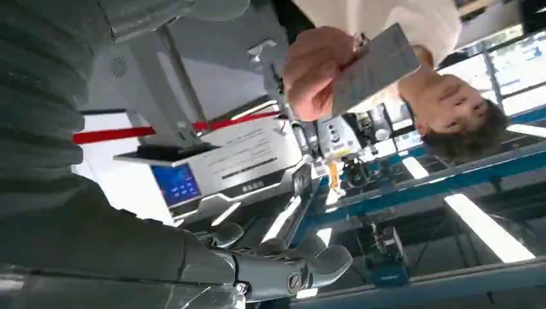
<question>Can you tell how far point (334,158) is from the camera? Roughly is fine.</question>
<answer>1.7 m.</answer>
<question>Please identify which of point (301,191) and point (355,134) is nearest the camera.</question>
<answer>Point (355,134).</answer>
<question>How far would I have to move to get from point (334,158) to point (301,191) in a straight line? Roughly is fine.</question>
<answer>2.0 m.</answer>
